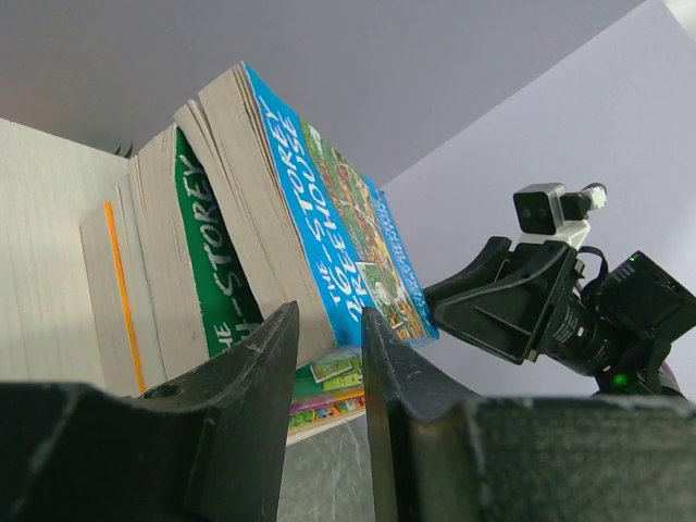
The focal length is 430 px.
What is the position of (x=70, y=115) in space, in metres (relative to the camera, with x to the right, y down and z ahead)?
(-0.322, -0.172, 0.490)

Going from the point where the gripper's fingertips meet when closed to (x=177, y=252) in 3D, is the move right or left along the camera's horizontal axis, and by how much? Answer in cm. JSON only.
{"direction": "left", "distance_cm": 6.5}

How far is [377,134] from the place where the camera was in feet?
2.53

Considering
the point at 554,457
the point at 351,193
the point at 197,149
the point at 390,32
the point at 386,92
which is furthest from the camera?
the point at 386,92

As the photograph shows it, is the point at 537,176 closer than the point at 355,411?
No

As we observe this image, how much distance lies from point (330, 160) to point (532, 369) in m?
0.70

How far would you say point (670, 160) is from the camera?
711mm

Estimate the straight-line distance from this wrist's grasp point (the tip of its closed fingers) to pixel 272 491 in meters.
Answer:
0.06

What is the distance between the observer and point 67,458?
32 millimetres

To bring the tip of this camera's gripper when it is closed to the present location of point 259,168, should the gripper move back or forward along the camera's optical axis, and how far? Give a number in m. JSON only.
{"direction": "forward", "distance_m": 0.027}

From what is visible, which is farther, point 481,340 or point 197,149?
point 481,340

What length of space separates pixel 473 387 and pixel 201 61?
0.73m

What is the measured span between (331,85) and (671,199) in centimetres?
59.7

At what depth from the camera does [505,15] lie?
0.62 m

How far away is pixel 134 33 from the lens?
1.366ft

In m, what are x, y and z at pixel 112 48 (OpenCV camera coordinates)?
(-0.235, -0.216, 0.423)

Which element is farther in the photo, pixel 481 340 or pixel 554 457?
pixel 481 340

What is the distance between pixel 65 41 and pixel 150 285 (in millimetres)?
355

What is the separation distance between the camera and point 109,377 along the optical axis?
189 mm

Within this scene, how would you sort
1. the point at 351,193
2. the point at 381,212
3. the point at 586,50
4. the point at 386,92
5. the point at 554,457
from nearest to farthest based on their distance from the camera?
1. the point at 554,457
2. the point at 351,193
3. the point at 381,212
4. the point at 386,92
5. the point at 586,50

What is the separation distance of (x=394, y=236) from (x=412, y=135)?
55.2 centimetres

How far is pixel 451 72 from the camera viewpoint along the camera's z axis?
0.69 m

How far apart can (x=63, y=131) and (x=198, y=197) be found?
0.43 meters

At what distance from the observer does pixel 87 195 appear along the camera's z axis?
0.768 ft

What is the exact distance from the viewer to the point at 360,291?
0.20 metres

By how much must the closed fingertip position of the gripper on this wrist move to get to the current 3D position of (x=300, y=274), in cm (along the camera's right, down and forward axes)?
(-1.1, -1.4, 1.2)

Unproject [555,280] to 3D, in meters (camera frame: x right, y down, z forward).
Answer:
(0.158, 0.012, 0.321)
